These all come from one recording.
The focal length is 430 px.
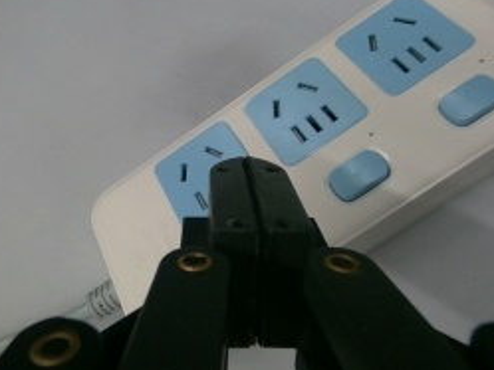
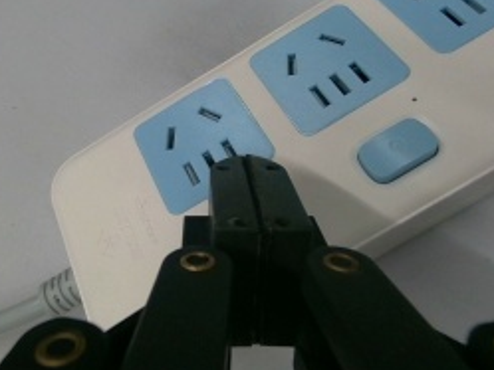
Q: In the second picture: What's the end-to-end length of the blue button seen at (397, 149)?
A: 1.8 cm
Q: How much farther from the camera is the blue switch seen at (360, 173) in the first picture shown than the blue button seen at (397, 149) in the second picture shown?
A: 3.1 cm
